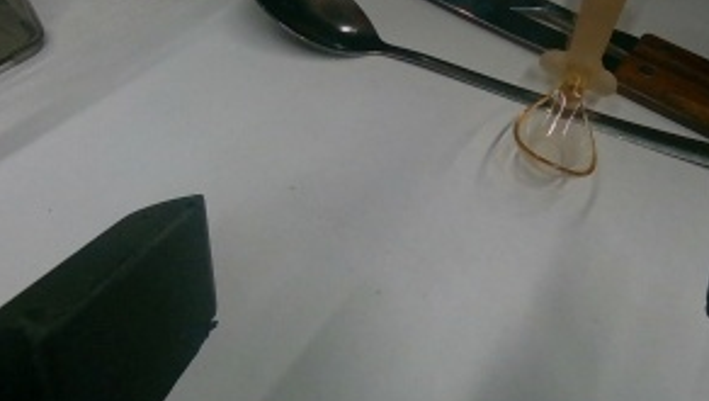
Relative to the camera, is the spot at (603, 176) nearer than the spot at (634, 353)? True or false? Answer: false
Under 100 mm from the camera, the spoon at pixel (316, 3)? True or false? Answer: false
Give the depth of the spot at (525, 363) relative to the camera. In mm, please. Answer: 126 mm
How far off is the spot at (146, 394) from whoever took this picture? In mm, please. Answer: 77 mm
